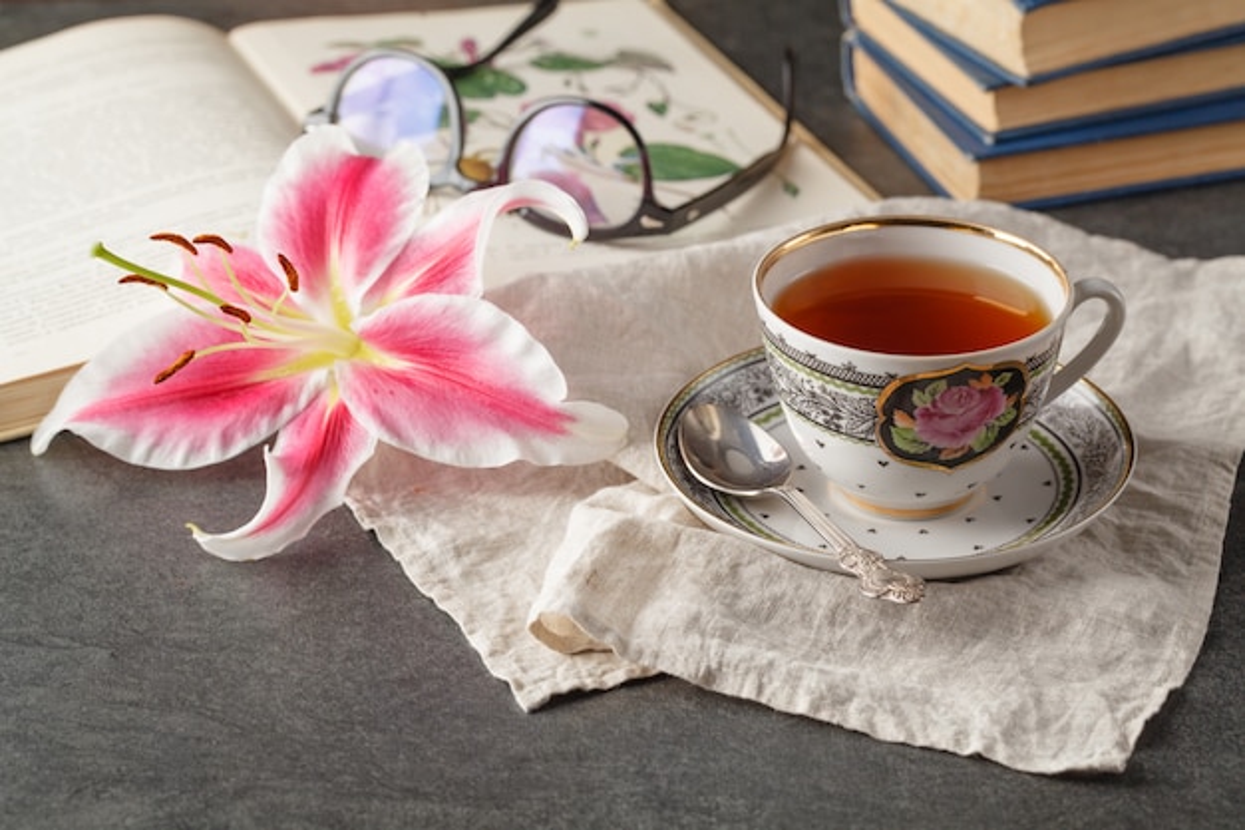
To fit around the white teacup, the fingers should spread 8.9 centimetres.
Physically, the pink lily flower is about 18.6 centimetres in length.
Measured end to end, the decorated saucer is approximately 14.0 centimetres.
